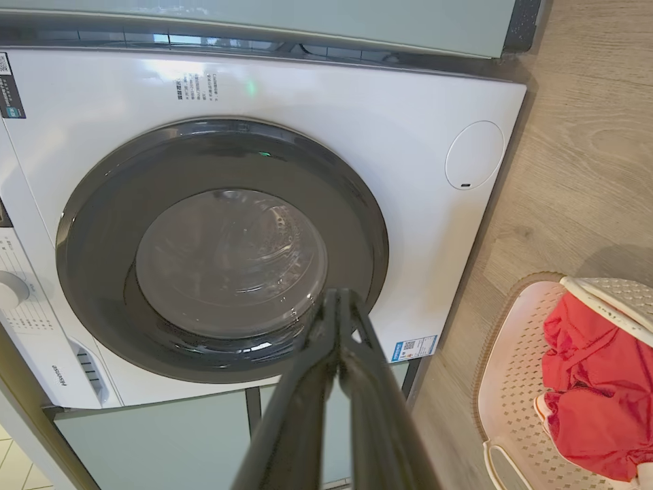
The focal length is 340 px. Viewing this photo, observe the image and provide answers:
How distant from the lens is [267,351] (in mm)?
646

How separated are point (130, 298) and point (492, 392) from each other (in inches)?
22.75

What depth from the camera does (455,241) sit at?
63.9cm

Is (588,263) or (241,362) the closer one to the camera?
(588,263)

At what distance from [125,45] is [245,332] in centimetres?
47.7

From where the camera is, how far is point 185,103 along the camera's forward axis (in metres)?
0.42

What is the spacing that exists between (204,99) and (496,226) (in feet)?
1.79

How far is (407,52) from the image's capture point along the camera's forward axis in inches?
19.02

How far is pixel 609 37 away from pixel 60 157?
72.9 centimetres

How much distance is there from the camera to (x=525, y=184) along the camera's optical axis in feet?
1.85

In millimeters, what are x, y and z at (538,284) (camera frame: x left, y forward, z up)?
(-253, 392, -47)

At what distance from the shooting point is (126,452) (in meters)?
0.74

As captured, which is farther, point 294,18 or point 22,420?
point 22,420

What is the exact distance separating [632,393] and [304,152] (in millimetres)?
475

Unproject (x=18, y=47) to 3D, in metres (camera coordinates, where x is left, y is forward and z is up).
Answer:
(0.341, 0.357, 0.219)

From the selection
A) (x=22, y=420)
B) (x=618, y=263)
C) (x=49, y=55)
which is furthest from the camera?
(x=22, y=420)

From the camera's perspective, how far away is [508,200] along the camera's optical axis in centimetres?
60.0

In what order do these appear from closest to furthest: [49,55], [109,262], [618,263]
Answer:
[49,55], [618,263], [109,262]

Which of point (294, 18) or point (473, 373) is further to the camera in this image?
point (473, 373)

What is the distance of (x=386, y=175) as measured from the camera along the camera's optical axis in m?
0.53

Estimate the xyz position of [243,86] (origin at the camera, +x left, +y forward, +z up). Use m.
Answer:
(0.105, 0.423, 0.200)

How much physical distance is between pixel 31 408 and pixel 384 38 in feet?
2.86

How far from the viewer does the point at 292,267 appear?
0.60 metres
